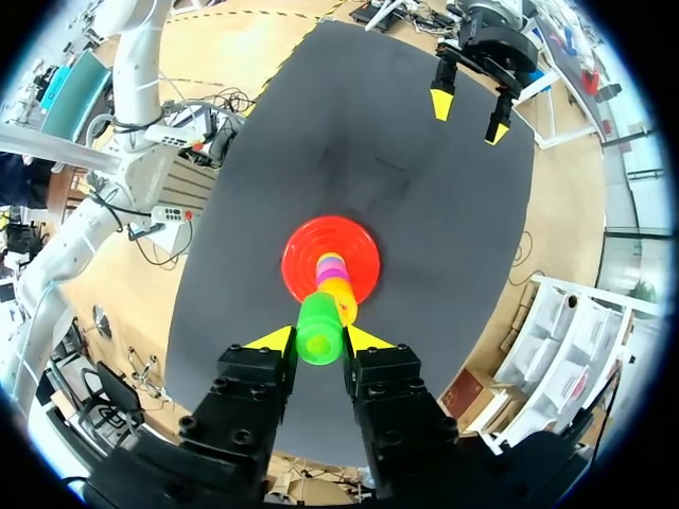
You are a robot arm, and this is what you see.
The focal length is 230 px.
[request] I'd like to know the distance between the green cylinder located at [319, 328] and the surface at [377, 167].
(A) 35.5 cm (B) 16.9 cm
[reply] A
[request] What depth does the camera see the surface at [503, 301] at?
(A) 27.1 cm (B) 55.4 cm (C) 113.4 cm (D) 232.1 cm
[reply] C
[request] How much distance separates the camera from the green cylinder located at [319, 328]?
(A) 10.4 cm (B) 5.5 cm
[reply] A
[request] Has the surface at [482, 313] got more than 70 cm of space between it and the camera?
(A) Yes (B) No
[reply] B
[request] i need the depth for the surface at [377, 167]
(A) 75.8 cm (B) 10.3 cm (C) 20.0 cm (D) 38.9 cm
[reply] D
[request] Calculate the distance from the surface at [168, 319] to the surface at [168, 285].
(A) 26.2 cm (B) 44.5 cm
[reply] A
